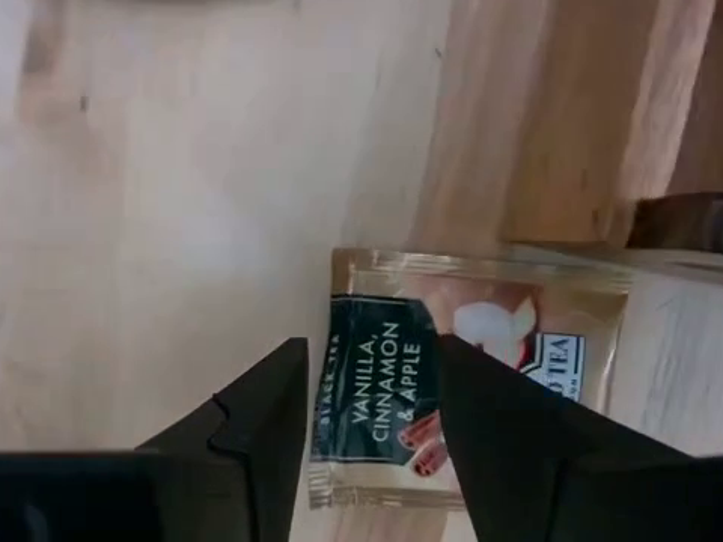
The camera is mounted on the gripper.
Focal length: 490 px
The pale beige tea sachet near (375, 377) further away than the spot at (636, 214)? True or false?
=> true
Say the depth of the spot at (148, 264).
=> 12.0 centimetres
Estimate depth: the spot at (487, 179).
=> 12.4 centimetres
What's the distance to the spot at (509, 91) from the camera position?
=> 12.2 centimetres
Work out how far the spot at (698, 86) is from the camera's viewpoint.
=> 11.9 centimetres
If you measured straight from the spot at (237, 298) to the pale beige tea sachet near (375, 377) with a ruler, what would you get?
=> 4.0 centimetres
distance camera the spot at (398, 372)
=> 12.5 centimetres
